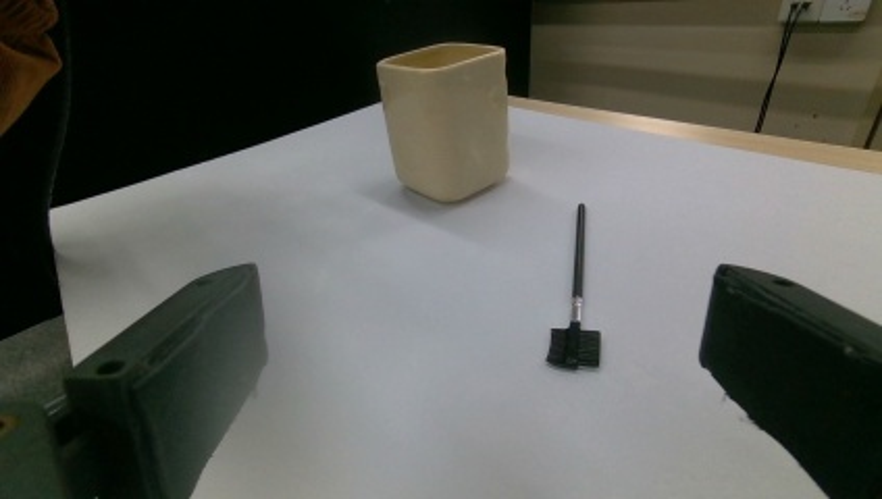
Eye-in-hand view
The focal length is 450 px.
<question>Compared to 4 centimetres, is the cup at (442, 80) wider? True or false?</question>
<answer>true</answer>
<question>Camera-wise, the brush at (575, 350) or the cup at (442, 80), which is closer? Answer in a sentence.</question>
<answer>Looking at the brush at (575, 350) and the cup at (442, 80), what sits nearer the lens is the brush.</answer>
